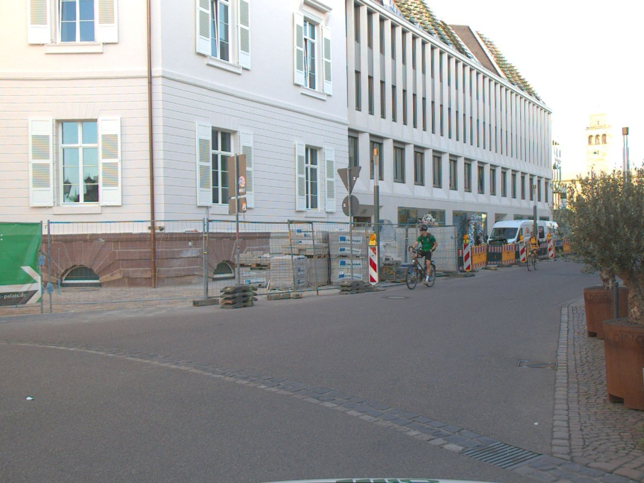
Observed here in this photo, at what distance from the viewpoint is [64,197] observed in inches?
863

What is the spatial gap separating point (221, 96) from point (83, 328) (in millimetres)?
13501

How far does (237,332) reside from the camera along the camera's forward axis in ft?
35.3

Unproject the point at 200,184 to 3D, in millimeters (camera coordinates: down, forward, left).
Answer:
(-1872, 22412, 4146)

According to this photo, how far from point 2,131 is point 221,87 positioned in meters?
7.25

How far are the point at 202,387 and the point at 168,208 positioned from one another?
15145 mm

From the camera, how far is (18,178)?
2160cm

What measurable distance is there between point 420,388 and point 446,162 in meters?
35.8

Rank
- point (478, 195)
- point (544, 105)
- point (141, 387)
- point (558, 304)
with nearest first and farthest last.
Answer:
point (141, 387)
point (558, 304)
point (478, 195)
point (544, 105)

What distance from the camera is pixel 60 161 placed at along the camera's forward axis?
21.8 metres

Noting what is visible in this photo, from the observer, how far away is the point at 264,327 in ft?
37.3

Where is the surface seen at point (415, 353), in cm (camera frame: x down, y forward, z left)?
(150, 904, -130)

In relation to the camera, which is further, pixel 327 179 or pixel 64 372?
pixel 327 179

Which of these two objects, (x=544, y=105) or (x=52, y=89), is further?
(x=544, y=105)

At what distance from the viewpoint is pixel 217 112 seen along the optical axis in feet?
76.4

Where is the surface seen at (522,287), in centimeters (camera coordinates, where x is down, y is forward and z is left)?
(132, 1928, -603)

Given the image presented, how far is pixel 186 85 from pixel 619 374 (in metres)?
18.5

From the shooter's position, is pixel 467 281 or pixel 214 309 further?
pixel 467 281

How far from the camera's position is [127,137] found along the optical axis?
21.4 m

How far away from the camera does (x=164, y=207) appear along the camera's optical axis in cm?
2129

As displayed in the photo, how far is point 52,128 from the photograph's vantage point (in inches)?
847

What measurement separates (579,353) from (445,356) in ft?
6.49

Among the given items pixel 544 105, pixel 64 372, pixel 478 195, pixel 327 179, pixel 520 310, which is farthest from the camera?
pixel 544 105
